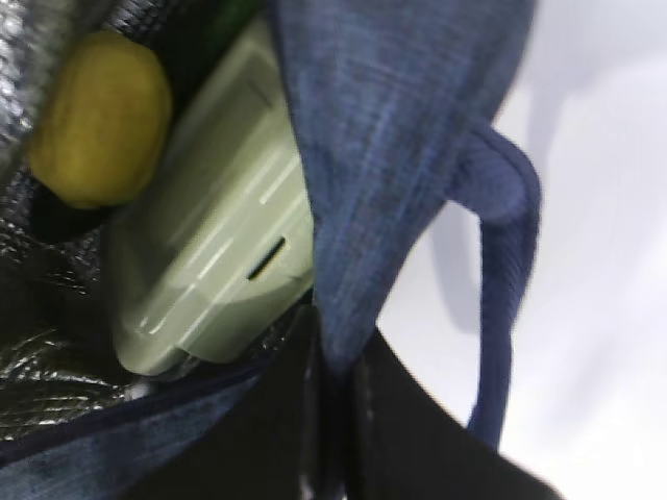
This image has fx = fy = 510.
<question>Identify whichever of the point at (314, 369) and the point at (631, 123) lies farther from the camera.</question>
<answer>the point at (631, 123)</answer>
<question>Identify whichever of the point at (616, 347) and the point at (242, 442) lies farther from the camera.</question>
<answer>the point at (616, 347)</answer>
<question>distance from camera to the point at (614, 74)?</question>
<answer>approx. 0.230m</answer>
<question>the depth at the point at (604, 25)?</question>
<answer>approx. 0.231m</answer>
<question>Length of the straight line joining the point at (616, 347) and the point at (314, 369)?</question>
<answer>approx. 0.189m</answer>
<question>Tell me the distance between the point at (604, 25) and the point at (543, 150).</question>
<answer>approx. 0.061m</answer>
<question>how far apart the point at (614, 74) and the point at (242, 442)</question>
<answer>approx. 0.233m</answer>
